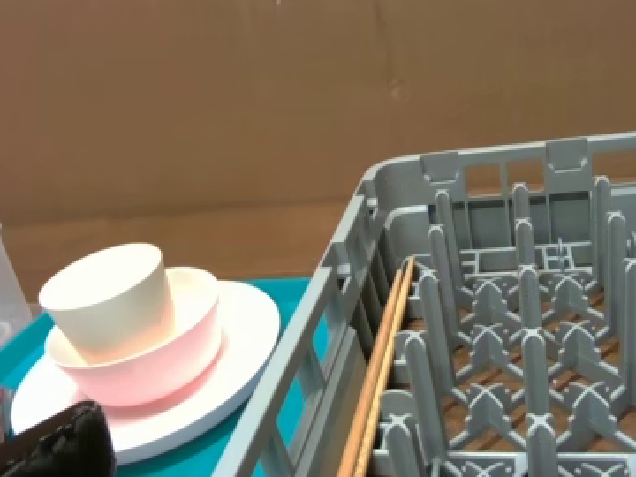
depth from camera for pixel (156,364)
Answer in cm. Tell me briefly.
About 39 centimetres.
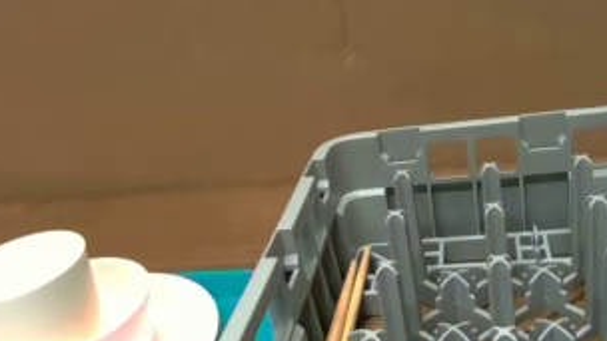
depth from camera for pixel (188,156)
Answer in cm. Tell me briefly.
About 70 centimetres.
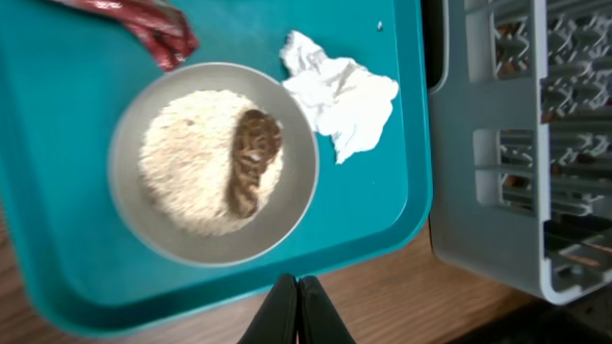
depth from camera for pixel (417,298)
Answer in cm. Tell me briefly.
About 33 centimetres.
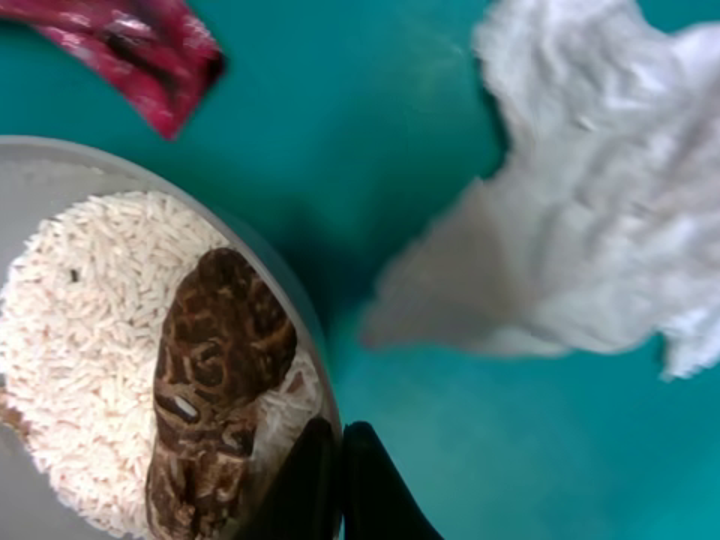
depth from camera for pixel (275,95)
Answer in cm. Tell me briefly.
About 12 centimetres.
